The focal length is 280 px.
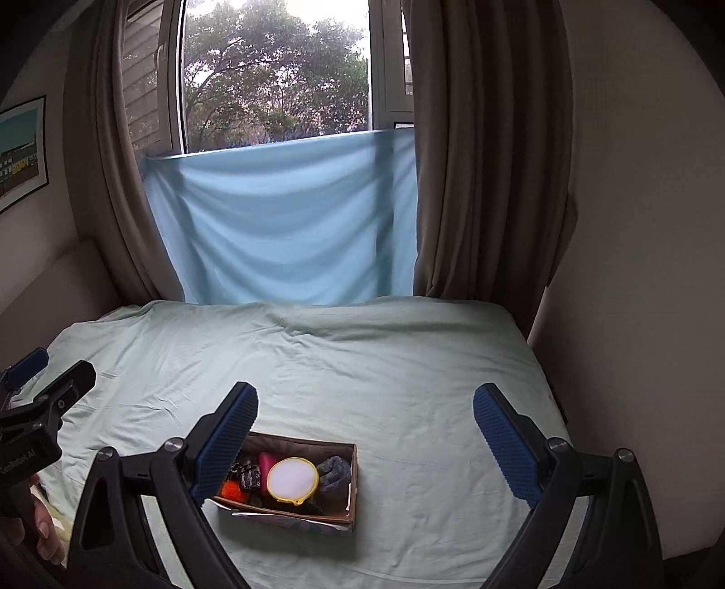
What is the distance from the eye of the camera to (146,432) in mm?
531

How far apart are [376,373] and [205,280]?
0.960m

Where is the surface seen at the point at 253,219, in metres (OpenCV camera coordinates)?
(-0.442, -0.362, 1.026)

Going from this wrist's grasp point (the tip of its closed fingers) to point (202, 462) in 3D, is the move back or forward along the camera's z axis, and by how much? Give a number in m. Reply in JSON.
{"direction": "back", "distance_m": 0.060}

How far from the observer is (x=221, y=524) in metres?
0.384

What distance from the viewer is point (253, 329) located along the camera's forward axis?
889 millimetres

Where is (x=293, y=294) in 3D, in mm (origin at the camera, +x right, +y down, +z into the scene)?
(-305, -63, 1205)

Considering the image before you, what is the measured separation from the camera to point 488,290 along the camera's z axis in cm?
99.3

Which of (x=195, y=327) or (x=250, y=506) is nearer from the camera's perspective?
(x=250, y=506)

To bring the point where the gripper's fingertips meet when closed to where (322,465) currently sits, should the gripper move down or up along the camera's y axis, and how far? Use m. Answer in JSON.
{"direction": "down", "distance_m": 0.265}

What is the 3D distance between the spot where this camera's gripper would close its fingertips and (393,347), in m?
0.684

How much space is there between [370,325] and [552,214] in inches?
29.65

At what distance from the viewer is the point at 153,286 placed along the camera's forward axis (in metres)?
1.012

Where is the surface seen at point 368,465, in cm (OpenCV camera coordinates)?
(1.3, 33.4, 52.4)

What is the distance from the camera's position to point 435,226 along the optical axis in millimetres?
839

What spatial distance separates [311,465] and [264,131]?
44.62 inches

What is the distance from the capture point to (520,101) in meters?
0.593

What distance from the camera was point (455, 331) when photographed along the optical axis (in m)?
0.831

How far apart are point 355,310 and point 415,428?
43.6 cm

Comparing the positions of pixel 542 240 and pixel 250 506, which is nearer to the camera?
pixel 250 506

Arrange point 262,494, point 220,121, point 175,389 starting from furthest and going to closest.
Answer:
point 220,121, point 175,389, point 262,494

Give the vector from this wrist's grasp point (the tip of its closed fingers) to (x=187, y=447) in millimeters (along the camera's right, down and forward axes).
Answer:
(-61, 11, -57)

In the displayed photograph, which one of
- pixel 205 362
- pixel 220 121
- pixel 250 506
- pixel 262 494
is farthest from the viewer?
pixel 220 121

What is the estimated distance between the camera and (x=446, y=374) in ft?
2.343

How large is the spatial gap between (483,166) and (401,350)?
2.139 feet

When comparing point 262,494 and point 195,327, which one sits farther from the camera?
point 195,327

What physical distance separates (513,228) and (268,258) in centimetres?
98.1
